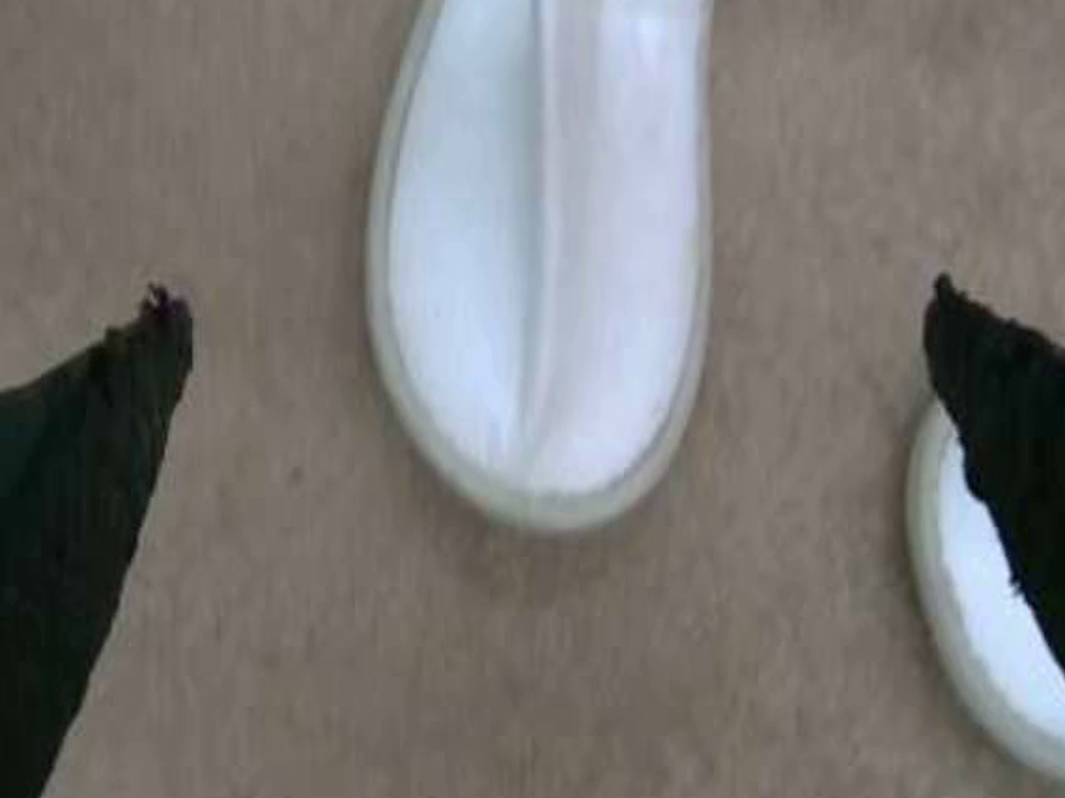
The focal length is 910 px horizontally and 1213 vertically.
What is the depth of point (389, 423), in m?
0.283
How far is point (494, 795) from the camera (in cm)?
26.7
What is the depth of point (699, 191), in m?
0.302
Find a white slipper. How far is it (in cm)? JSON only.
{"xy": [535, 245], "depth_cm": 27.7}
